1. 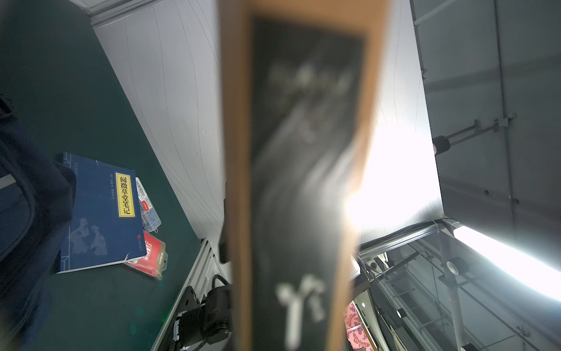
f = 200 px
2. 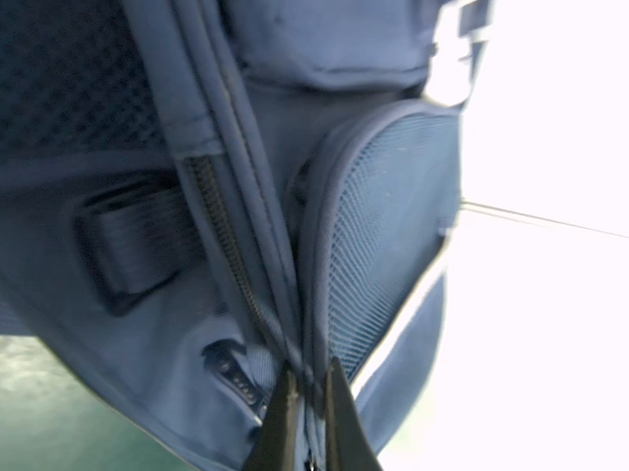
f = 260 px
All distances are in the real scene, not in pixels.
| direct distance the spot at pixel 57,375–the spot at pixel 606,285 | 0.969 m. |
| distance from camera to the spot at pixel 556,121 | 0.487 m. |
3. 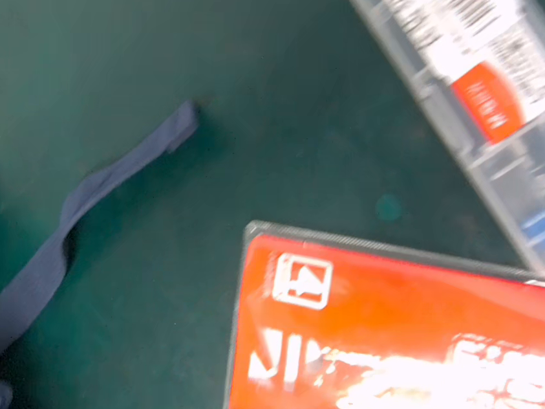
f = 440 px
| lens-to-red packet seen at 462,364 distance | 0.160 m. |
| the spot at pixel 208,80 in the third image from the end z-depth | 0.624 m. |
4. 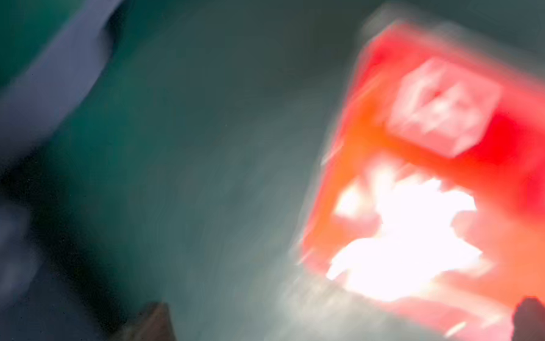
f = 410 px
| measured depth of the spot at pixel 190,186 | 0.168 m. |
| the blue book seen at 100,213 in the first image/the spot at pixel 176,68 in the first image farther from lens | The spot at pixel 176,68 in the first image. |
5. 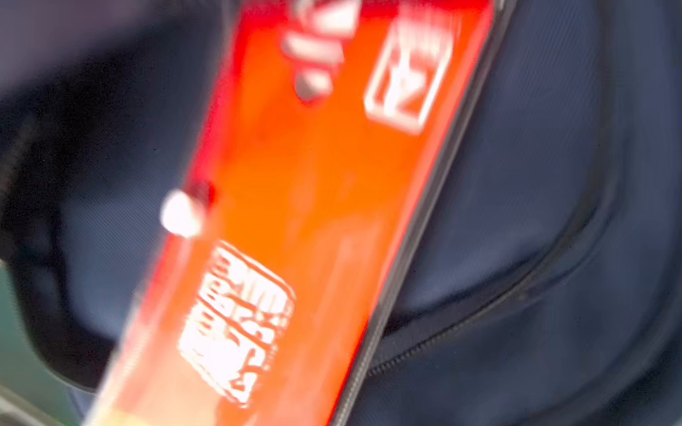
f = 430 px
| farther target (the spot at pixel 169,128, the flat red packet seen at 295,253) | The spot at pixel 169,128. |
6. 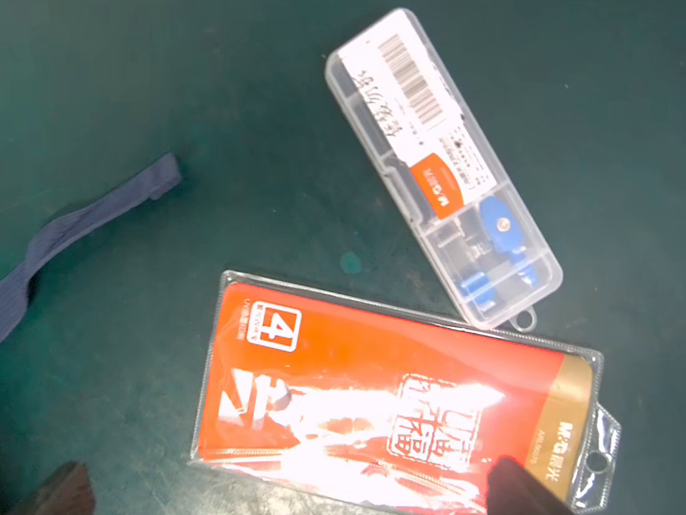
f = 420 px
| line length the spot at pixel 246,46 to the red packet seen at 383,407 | 0.167 m. |
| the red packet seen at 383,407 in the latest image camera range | 0.194 m. |
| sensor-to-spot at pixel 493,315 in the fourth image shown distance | 0.135 m. |
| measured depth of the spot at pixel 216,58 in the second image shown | 0.060 m. |
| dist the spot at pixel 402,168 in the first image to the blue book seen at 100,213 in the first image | 0.869 m. |
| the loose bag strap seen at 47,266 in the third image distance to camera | 0.221 m. |
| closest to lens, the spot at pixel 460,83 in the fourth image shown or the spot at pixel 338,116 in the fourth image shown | The spot at pixel 460,83 in the fourth image shown. |
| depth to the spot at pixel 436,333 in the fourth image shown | 0.148 m. |
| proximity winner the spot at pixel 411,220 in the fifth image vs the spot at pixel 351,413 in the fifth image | The spot at pixel 411,220 in the fifth image. |
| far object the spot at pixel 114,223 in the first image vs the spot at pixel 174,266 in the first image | The spot at pixel 174,266 in the first image. |
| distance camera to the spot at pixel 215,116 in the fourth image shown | 0.152 m. |
